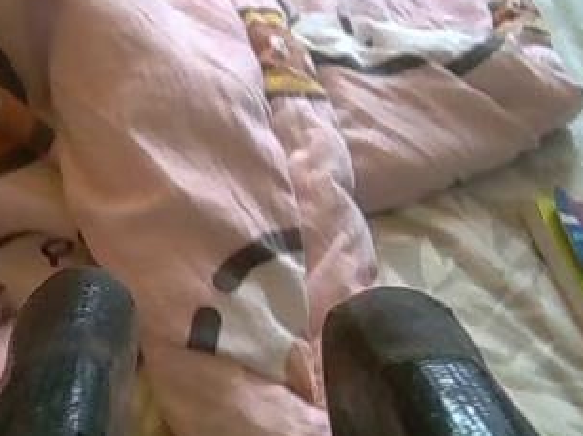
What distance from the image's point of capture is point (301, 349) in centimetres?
29.9

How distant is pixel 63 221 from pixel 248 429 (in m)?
0.110

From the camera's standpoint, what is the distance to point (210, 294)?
283 mm

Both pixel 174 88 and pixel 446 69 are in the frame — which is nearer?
pixel 174 88

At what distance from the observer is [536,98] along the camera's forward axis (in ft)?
1.480

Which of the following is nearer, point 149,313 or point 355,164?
point 149,313

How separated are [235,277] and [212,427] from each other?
57 mm

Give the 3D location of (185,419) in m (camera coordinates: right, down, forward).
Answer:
(-0.038, 0.074, 0.275)

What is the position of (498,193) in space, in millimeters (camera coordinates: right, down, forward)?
(114, -13, 458)

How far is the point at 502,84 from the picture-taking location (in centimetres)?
44.5

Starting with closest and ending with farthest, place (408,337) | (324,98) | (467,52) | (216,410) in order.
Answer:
1. (408,337)
2. (216,410)
3. (324,98)
4. (467,52)

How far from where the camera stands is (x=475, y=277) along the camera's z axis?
0.400m

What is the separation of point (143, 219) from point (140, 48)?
2.69 inches

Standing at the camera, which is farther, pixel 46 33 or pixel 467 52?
pixel 467 52

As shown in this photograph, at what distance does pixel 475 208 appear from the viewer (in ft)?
1.450

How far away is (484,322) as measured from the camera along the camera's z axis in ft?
1.240

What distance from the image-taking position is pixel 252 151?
0.317m

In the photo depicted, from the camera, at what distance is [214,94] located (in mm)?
312

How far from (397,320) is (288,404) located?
0.202 m

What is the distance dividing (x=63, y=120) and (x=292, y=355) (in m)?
0.130

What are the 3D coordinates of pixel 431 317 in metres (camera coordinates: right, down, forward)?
(0.016, 0.011, 0.091)

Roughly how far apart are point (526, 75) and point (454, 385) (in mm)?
401

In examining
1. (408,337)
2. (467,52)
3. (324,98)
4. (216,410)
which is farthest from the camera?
(467,52)
